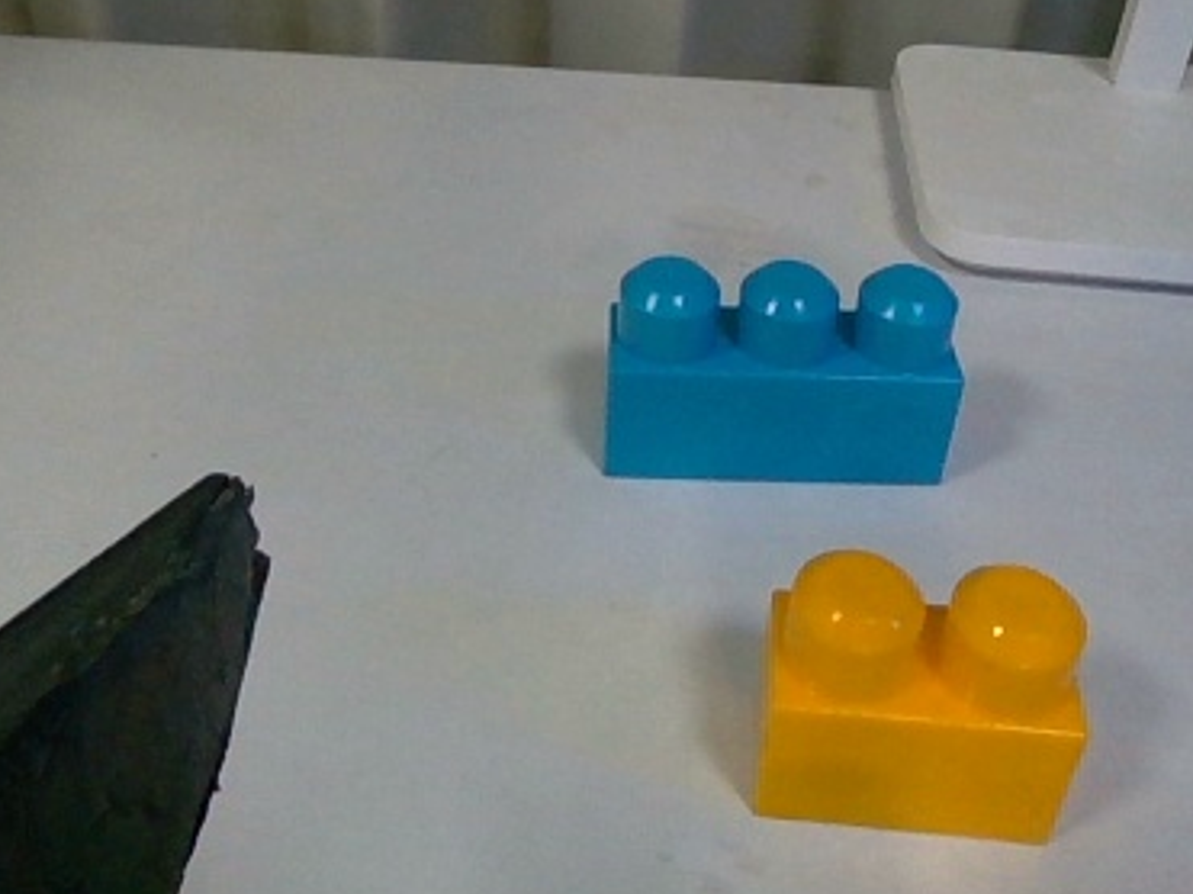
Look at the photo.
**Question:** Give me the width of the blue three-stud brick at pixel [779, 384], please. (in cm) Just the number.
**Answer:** 6.2

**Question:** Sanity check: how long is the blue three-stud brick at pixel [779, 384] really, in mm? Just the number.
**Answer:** 94

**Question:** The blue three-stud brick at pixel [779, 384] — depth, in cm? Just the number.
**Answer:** 33.9

